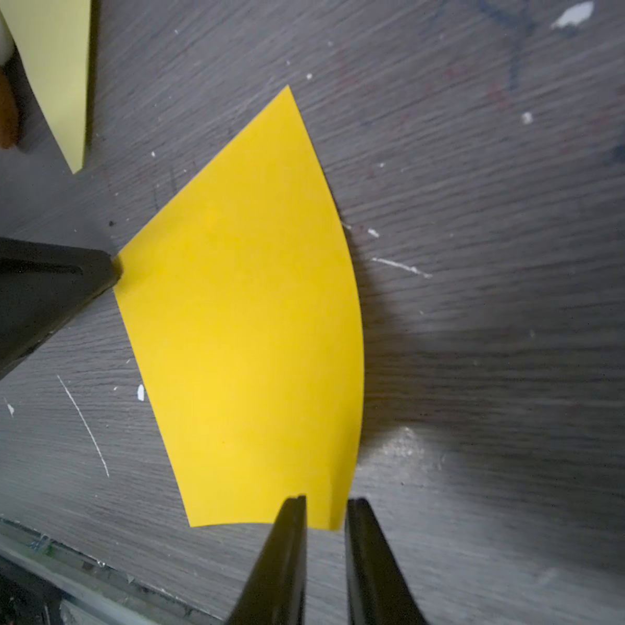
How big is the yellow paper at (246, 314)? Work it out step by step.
True span ≈ 15.1 cm
Edges: (200, 173), (315, 527)
Apparent span = √((315 - 200)² + (527 - 173)²) = 372 px
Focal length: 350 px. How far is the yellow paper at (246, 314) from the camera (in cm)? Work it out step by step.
Distance from the camera = focal length · true span / apparent span = 350 · 15.1 / 372 = 14.2 cm
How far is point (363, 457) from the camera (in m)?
0.134
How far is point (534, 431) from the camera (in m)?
0.104
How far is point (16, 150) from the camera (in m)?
0.239
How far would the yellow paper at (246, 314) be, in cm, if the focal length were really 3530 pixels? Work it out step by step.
Distance from the camera = focal length · true span / apparent span = 3530 · 15.1 / 372 = 143.3 cm
